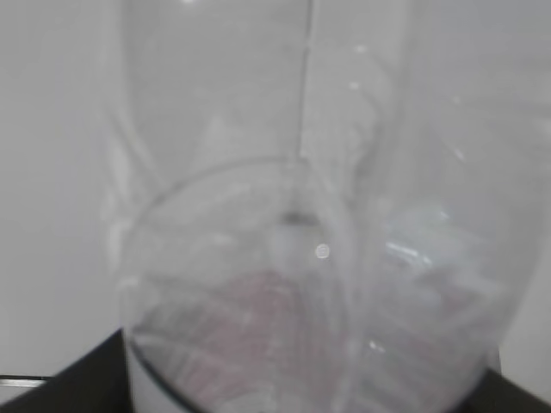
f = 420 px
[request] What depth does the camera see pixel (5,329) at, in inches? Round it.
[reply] 10 inches
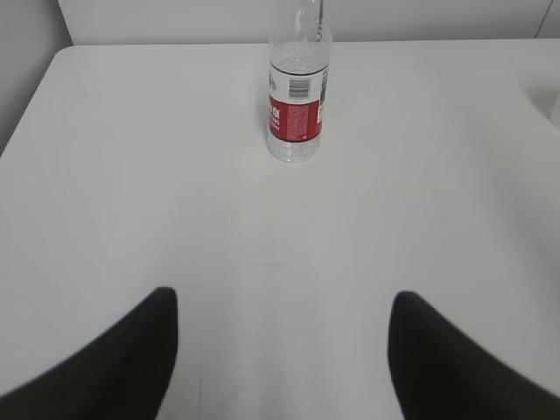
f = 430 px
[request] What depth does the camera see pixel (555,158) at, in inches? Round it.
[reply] 20 inches
